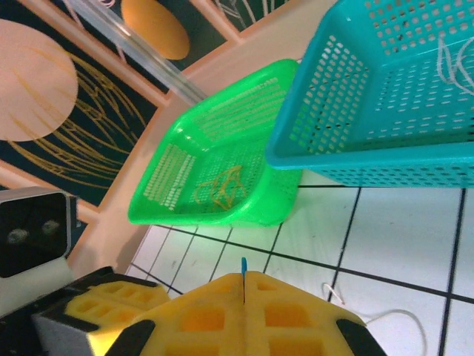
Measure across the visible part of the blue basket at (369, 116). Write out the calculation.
Real size ≈ 18.5 cm
Opposite edges: (289, 93), (466, 93)
Size in pixels = 466 − 289 = 177 px
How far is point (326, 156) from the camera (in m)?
0.253
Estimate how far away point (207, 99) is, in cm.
56.9
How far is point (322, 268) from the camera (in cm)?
32.2
